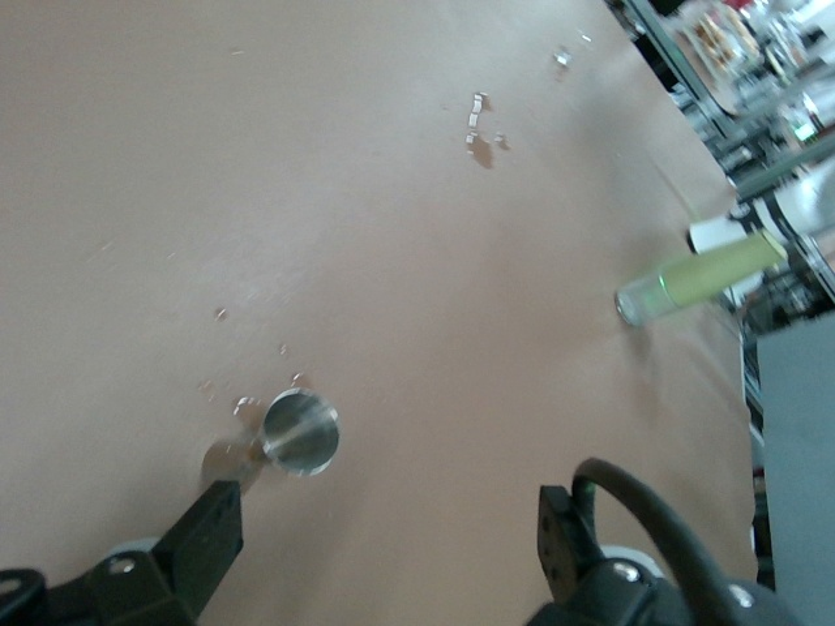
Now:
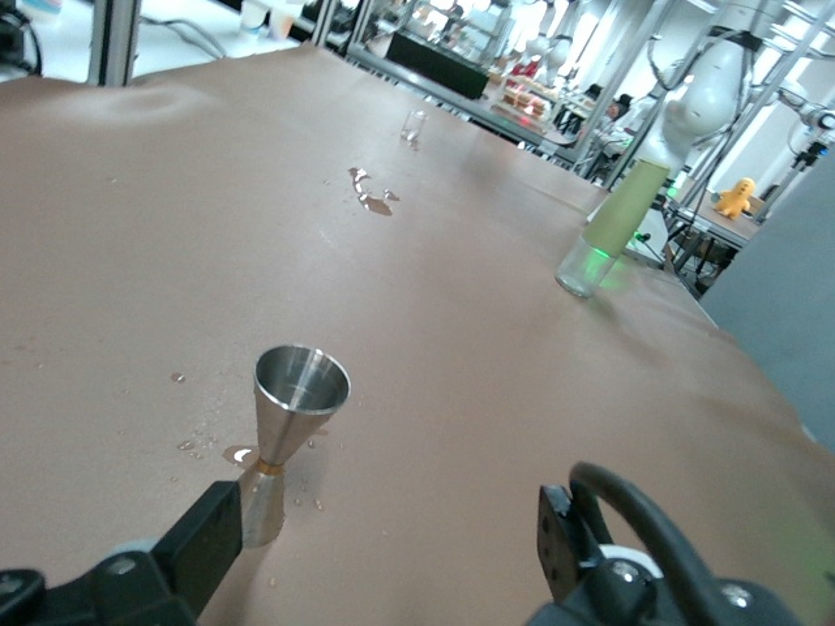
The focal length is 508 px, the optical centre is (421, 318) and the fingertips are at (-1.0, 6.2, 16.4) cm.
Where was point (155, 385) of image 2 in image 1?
[200, 315]
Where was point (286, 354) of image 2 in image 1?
[296, 400]
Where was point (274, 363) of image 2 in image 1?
[283, 405]
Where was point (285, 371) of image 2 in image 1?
[289, 411]
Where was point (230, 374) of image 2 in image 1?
[264, 322]
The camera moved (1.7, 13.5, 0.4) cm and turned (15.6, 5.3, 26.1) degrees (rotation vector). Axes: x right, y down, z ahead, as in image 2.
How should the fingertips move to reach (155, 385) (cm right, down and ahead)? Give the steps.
Match in image 1: (200, 315)
Lens distortion: small
Corrected for the turn = (200, 315) rotated by (-15.6, -5.3, -26.1) degrees = (183, 578)
Shift in y = 578 − 385 = 193 px
Pixels from centre = 578 − 318 = 260 px
Depth = (focal length × move down − pixels from centre × move ahead) ÷ shift = (508 × 13.5 − 260 × 0.4) ÷ 193 = (6858 − 104) ÷ 193 = 6754 ÷ 193 = 35.0 cm
Right of the camera ≈ -18.5 cm
Down from the camera ≈ 4.6 cm
Offset = (right, down, depth) − fingertips = (-18.5, 4.6, 35.0) − (-1.0, 6.2, 16.4) = (-17.5, -1.6, 18.6) cm
If I closed now, would that point be between the fingertips? no
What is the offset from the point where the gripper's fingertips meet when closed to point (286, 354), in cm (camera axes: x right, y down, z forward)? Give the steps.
Match in image 1: (296, 400)
Lens distortion: small
Corrected for the turn = (296, 400) rotated by (-15.6, -5.3, -26.1) degrees = (320, 618)
Shift in y = 618 − 354 = 264 px
Pixels from centre = 618 − 318 = 300 px
Depth = (focal length × move down − pixels from centre × move ahead) ÷ shift = (508 × 13.5 − 300 × 0.4) ÷ 264 = (6858 − 120) ÷ 264 = 6738 ÷ 264 = 25.5 cm
Right of the camera = (x − centre x) × depth ÷ focal length = (286 − 421) × 25.5 ÷ 508 = -6.8 cm
Down from the camera = (y − centre y) × depth ÷ focal length = (354 − 318) × 25.5 ÷ 508 = 1.8 cm
Offset = (right, down, depth) − fingertips = (-6.8, 1.8, 25.5) − (-1.0, 6.2, 16.4) = (-5.8, -4.4, 9.1) cm
If I closed now, would that point be between the fingertips? no
